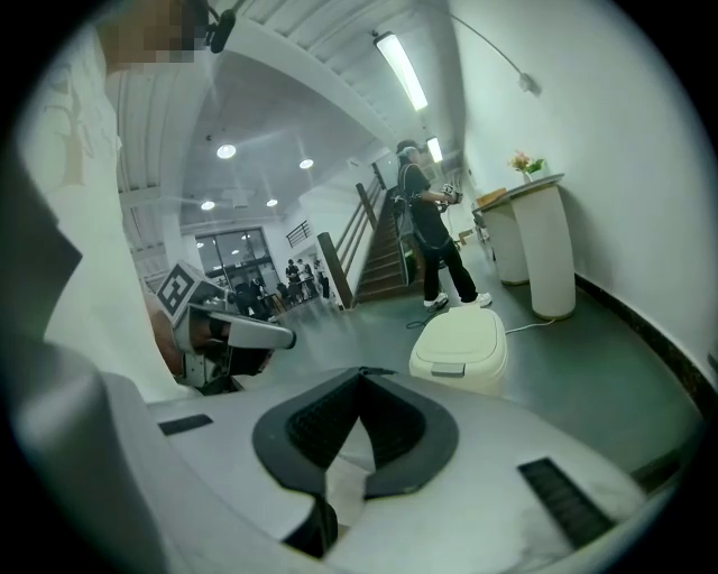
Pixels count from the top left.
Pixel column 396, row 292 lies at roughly two hundred fifty-one centimetres from the camera.
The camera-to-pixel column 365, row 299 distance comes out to two hundred eighty-nine centimetres.
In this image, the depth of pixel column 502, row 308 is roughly one hundred seven centimetres.
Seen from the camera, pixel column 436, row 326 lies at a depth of forty-eight centimetres.
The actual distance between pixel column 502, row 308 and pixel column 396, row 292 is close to one hundred fifty-four centimetres.
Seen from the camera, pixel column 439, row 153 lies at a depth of three hundred eight centimetres.
